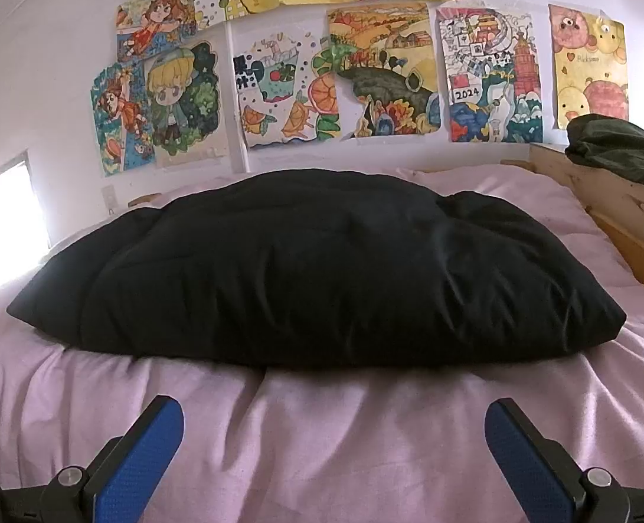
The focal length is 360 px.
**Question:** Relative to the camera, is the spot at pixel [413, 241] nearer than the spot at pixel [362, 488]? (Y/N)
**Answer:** N

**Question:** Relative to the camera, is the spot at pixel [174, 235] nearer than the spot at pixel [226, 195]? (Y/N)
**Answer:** Y

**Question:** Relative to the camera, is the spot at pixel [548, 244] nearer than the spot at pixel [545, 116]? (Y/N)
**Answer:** Y

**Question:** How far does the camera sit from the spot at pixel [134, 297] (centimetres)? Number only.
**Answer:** 24.0

